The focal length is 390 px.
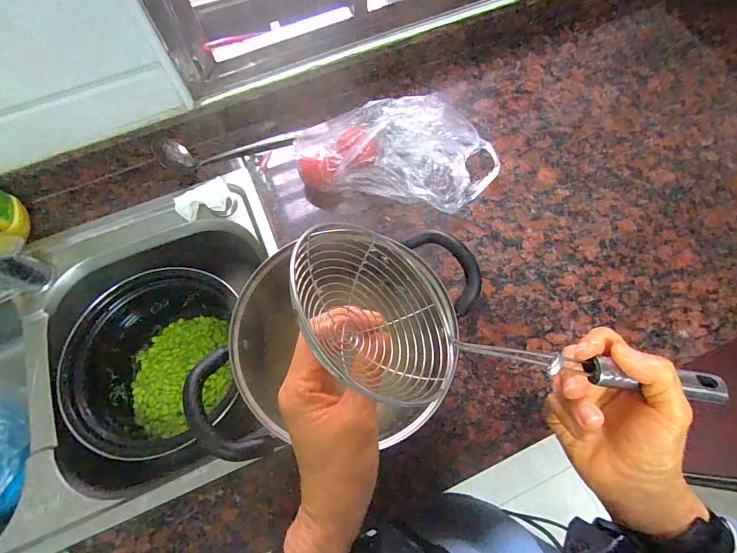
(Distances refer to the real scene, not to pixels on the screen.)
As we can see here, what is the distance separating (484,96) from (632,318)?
41.0 centimetres

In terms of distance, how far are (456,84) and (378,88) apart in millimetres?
134

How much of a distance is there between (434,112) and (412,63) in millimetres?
186

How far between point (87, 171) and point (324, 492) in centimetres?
59.9

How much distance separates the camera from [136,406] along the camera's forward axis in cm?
55.4

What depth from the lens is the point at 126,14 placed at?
0.46 meters

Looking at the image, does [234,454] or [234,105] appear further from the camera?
[234,105]

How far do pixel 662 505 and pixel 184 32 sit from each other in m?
0.68

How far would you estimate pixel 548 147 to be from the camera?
596 millimetres

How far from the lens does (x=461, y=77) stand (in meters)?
0.66

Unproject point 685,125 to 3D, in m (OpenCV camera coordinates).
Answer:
(0.504, -0.240, 0.612)

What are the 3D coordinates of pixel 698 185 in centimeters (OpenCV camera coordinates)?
(48.5, -13.3, 56.5)

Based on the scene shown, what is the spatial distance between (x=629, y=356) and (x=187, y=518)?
1.485ft

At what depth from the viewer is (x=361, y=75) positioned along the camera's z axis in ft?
2.06

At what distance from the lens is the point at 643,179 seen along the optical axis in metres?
0.57

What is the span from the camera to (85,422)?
472 mm

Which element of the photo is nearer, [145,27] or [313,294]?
[313,294]

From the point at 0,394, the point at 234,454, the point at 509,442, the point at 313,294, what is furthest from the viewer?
the point at 0,394

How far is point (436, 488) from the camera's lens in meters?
0.43

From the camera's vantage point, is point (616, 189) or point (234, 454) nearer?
point (234, 454)

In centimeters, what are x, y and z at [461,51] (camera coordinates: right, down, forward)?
(16.3, -39.2, 67.2)

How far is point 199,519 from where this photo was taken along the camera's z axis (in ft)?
1.37

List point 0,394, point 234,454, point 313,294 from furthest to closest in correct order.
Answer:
point 0,394 → point 234,454 → point 313,294
